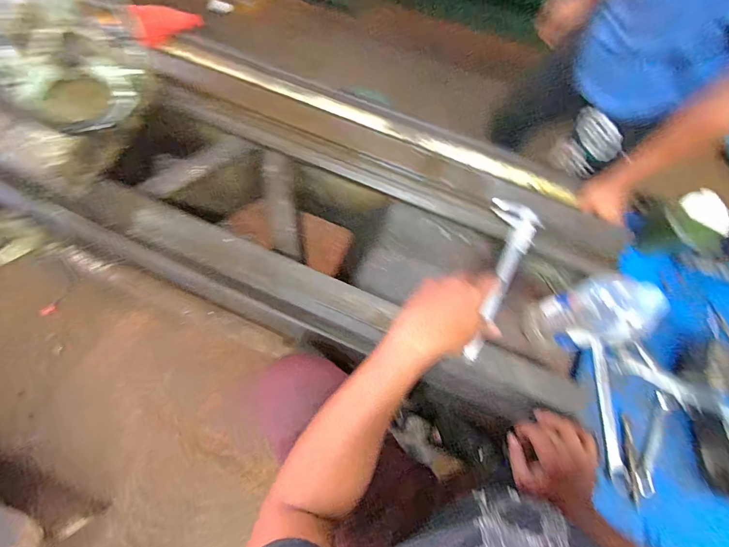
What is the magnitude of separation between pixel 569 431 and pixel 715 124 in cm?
54.8

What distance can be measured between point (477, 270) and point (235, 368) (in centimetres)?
111.3

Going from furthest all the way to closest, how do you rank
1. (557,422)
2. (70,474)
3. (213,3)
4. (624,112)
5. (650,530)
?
(213,3), (70,474), (624,112), (650,530), (557,422)

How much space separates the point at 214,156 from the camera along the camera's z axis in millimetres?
807

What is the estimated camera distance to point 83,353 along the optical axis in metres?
1.496

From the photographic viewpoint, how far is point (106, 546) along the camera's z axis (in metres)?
1.321

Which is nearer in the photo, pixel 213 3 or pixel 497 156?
pixel 497 156

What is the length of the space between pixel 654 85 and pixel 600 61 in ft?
0.392

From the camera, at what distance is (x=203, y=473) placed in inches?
54.48

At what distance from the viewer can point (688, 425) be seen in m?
0.698

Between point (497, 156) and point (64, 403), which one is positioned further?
point (64, 403)

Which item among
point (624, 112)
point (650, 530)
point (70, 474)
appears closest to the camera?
point (650, 530)

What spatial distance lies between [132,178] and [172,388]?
3.219ft

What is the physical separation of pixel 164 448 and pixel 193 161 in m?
1.162

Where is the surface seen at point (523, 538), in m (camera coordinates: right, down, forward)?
(0.154, 0.256, 0.356)

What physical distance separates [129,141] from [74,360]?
1226 millimetres

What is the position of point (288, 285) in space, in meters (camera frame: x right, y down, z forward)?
(-0.132, 0.021, 0.640)

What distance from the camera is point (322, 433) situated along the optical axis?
39.7 cm

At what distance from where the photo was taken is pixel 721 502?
64.2 centimetres

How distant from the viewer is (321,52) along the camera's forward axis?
2116 millimetres

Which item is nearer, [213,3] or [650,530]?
[650,530]

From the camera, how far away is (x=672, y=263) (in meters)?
0.766

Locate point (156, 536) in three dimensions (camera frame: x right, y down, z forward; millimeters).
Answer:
(-767, 968, 1355)
